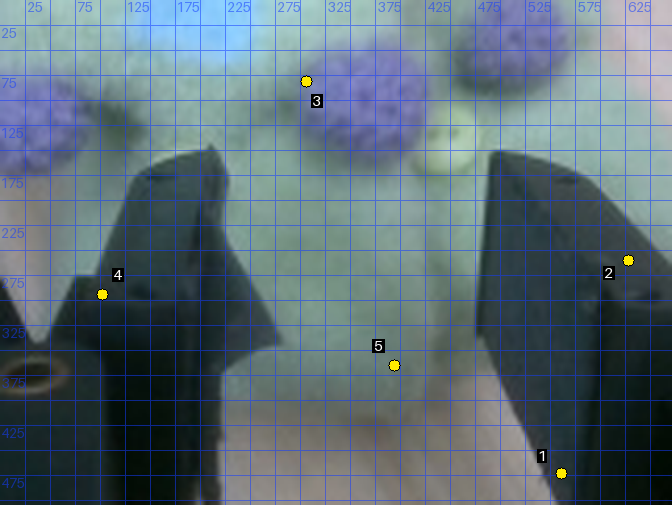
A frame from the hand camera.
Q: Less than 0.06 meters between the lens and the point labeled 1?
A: No
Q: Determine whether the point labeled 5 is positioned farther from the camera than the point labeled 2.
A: Yes
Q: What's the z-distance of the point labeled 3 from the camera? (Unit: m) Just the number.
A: 0.119
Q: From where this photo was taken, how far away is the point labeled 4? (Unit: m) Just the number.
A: 0.075
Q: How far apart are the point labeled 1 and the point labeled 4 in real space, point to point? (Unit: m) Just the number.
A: 0.043
